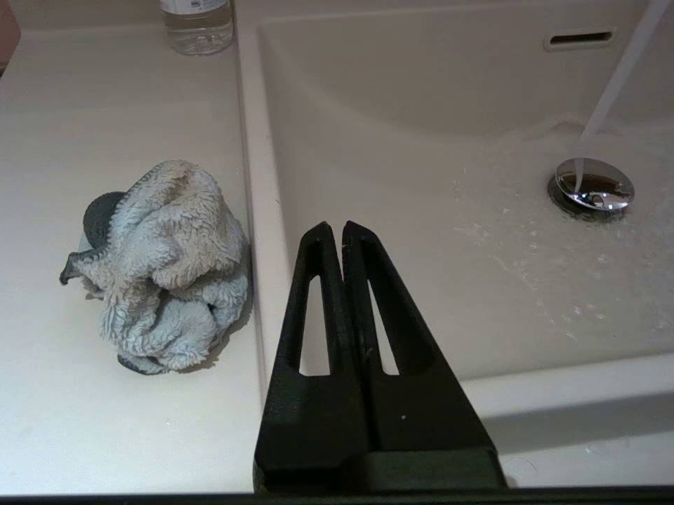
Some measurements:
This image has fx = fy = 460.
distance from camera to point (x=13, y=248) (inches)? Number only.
11.5

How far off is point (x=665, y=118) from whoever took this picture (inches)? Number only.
18.0

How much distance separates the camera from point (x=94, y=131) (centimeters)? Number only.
38.6

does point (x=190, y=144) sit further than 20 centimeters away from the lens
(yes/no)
Yes.

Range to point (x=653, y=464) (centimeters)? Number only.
22.0

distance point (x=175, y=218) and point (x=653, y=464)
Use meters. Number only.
0.250

